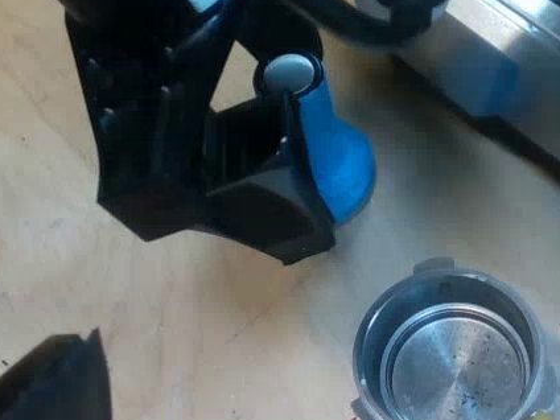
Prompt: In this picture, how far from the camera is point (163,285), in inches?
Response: 12.6 inches

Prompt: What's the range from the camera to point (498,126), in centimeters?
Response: 33.2 centimeters

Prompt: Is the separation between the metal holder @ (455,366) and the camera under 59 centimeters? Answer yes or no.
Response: yes

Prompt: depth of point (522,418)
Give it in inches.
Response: 9.3 inches

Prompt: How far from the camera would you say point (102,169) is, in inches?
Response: 7.8 inches

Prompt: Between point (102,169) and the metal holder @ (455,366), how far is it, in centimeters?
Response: 14.0 centimeters

